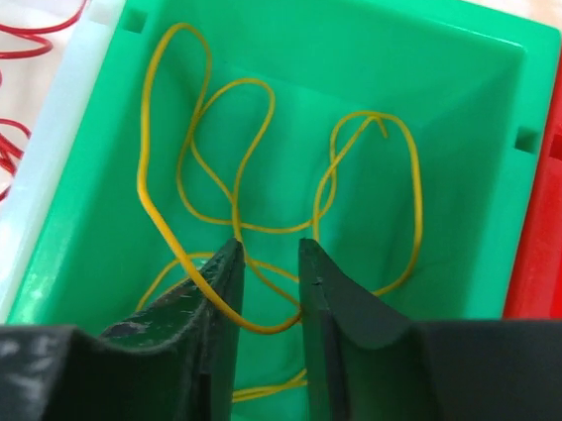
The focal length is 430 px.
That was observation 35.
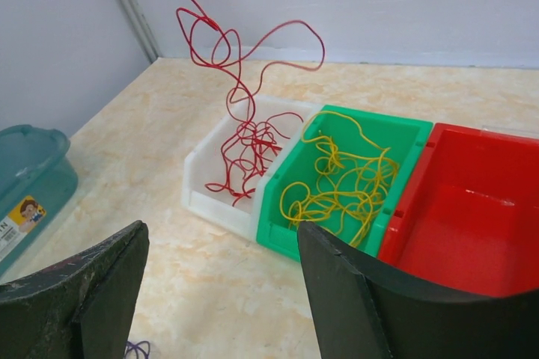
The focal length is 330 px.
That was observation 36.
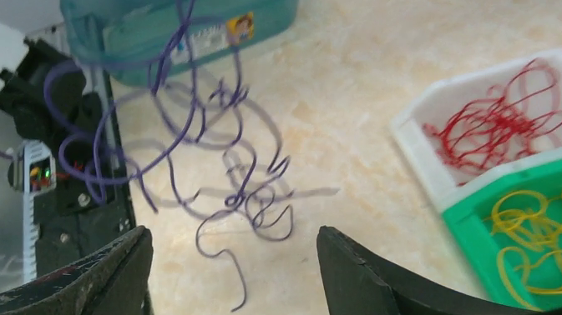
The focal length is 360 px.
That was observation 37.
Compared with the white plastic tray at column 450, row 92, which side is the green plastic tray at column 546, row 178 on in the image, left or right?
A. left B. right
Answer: B. right
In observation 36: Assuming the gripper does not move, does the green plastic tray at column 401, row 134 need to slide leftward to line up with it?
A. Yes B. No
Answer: A. Yes
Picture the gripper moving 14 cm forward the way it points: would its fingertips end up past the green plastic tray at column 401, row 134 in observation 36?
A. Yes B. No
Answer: B. No
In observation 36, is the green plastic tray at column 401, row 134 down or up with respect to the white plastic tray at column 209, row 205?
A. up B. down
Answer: A. up
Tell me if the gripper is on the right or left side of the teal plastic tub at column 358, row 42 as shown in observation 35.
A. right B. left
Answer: B. left
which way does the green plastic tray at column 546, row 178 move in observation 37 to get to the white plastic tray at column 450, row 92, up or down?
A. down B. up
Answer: B. up
